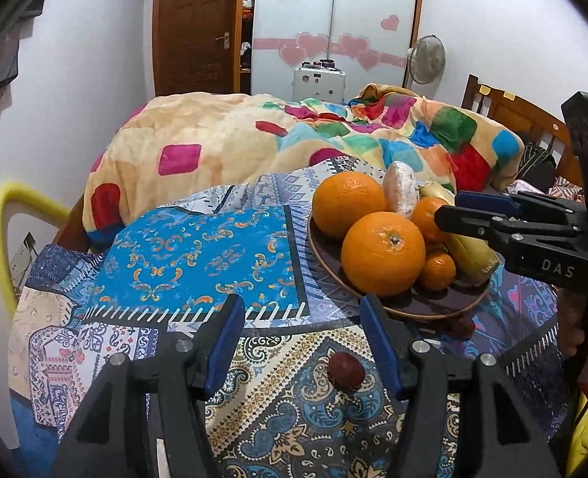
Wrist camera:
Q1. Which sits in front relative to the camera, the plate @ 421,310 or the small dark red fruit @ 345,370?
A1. small dark red fruit

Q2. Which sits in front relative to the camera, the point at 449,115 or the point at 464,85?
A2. point at 449,115

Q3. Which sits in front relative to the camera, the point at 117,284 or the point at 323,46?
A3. point at 117,284

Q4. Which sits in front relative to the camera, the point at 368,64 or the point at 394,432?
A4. point at 394,432

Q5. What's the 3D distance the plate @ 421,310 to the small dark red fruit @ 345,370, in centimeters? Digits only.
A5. 7.4

